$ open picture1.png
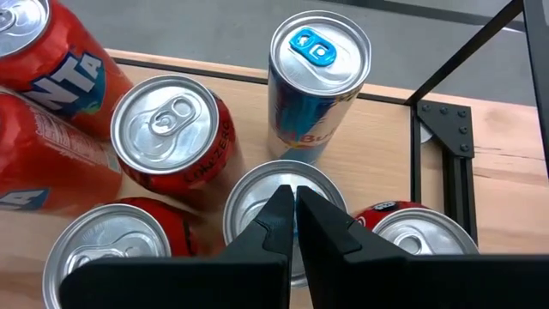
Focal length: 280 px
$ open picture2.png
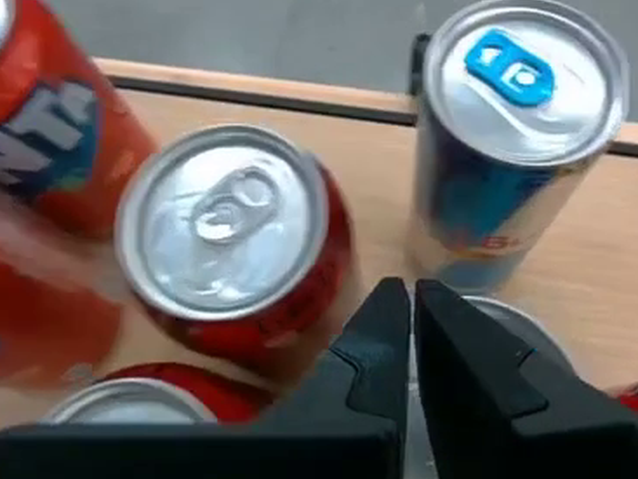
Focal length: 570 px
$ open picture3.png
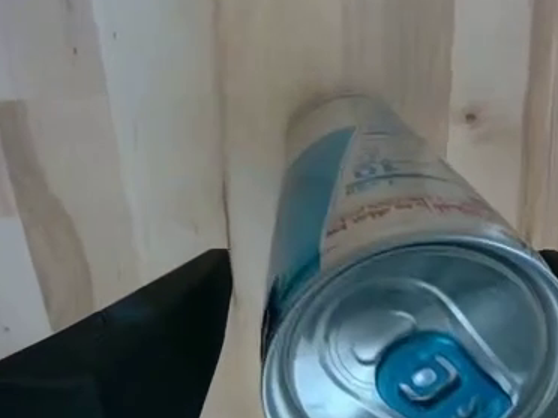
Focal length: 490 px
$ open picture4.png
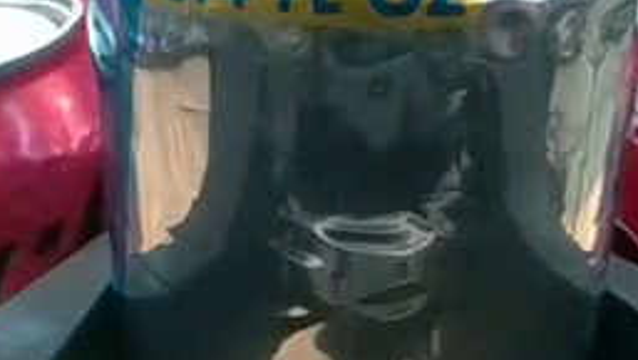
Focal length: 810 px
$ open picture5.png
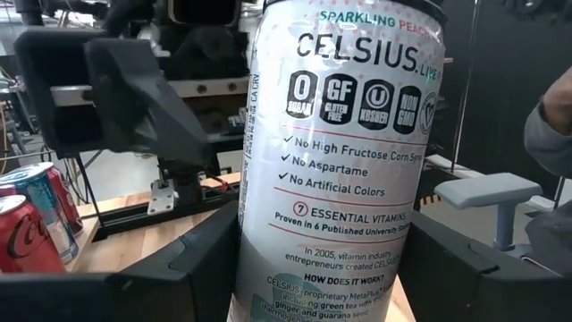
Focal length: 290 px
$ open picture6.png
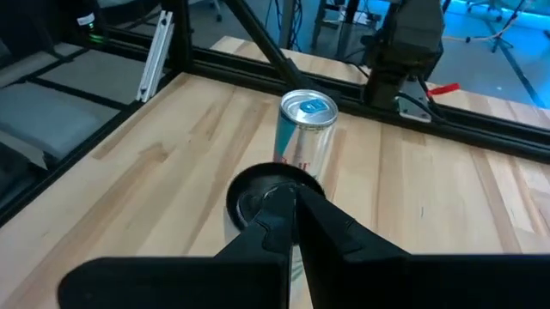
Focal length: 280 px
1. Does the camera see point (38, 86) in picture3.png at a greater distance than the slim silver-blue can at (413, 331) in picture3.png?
Yes
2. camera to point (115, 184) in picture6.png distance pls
13.0 inches
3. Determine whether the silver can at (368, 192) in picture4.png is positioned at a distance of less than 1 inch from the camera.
No
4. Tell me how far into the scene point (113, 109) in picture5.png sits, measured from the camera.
5.7 inches
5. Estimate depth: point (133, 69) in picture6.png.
20.4 inches
